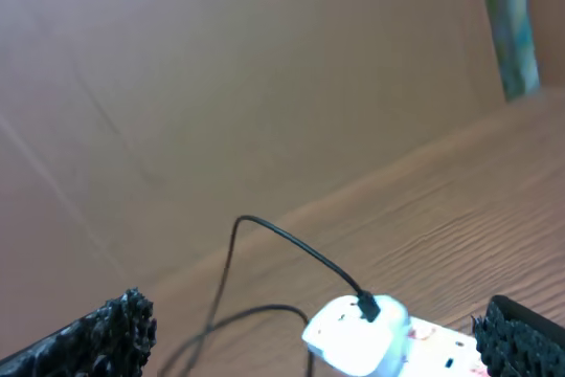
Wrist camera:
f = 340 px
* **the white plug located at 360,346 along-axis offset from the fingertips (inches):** 4.2
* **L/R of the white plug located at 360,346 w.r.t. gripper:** right
